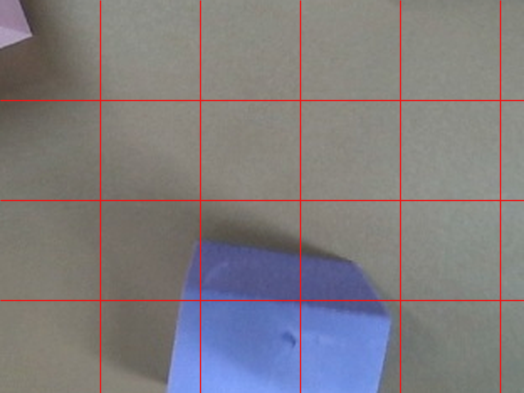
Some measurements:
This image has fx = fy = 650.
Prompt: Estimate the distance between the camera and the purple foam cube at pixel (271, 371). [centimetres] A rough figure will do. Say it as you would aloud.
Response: Eighteen centimetres

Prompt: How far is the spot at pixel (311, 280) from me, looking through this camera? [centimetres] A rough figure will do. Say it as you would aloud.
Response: Twenty-one centimetres

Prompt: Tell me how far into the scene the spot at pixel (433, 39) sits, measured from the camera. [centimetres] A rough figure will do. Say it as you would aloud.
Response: Twenty-three centimetres

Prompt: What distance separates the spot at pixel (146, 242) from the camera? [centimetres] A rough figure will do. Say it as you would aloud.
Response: Twenty-four centimetres

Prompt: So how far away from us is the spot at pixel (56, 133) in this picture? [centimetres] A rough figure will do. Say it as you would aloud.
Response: Twenty-three centimetres

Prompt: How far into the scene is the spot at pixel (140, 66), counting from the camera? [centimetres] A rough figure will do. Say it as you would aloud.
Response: Twenty-three centimetres

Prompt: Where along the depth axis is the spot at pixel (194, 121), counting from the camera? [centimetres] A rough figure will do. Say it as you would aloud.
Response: Twenty-three centimetres

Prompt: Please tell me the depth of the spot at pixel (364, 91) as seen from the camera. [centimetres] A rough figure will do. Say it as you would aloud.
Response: Twenty-three centimetres

